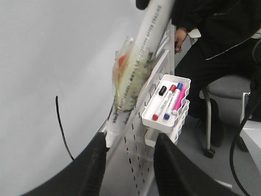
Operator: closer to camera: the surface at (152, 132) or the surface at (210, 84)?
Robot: the surface at (152, 132)
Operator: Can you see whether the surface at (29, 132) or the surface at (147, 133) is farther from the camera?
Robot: the surface at (147, 133)
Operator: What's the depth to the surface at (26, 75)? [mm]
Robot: ~199 millimeters
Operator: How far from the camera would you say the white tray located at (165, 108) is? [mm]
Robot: ~556 millimeters
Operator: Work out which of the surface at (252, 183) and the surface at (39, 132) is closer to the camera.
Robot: the surface at (39, 132)
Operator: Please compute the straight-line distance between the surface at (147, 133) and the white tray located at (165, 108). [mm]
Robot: ~92 millimeters
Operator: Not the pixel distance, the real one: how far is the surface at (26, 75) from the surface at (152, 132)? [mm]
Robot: ~444 millimeters
